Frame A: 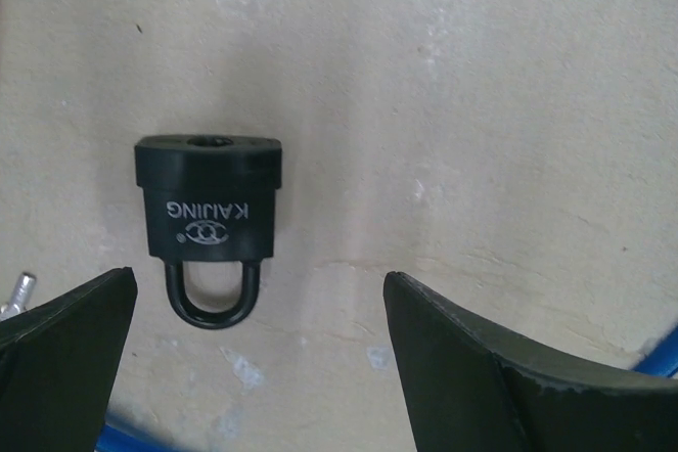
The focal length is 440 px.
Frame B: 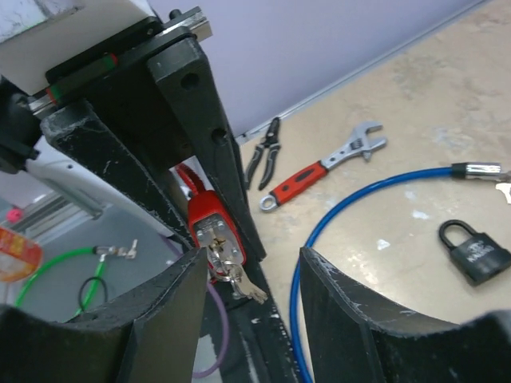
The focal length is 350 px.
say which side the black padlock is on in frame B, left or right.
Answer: right
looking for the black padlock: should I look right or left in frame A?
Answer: left
